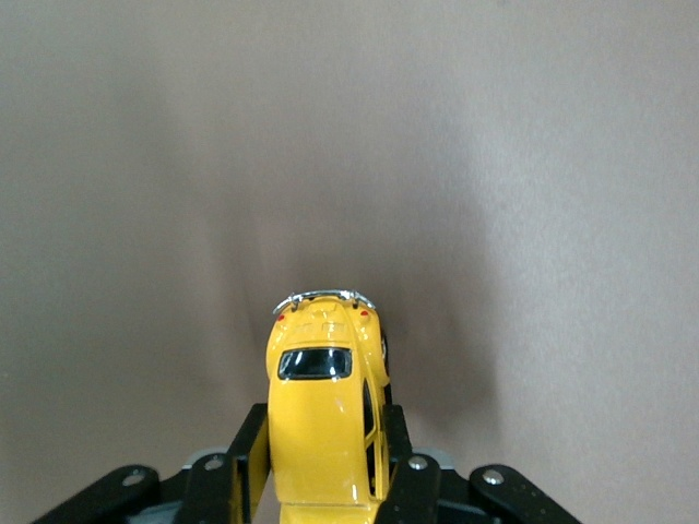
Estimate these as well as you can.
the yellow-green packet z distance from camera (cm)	can't see any yellow-green packet
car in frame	yes
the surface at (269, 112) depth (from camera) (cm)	17
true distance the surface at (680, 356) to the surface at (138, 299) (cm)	22
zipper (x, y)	zipper not visible
